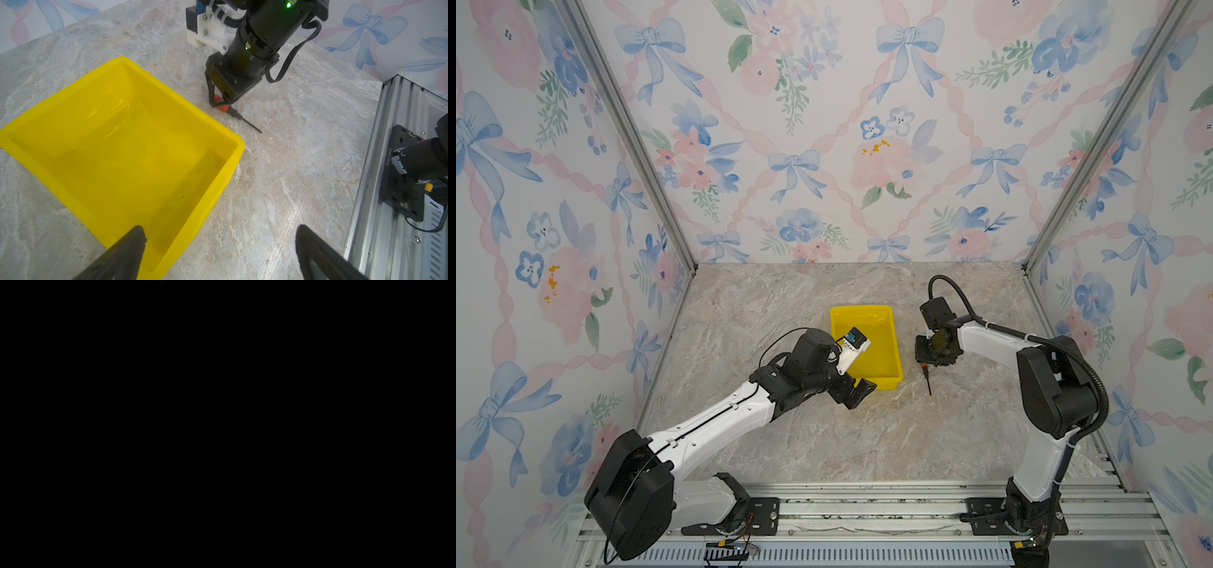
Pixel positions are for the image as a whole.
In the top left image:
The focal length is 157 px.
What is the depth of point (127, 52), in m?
0.36
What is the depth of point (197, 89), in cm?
33.9
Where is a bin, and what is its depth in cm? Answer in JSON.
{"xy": [168, 92], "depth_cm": 23.1}
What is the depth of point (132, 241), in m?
0.08
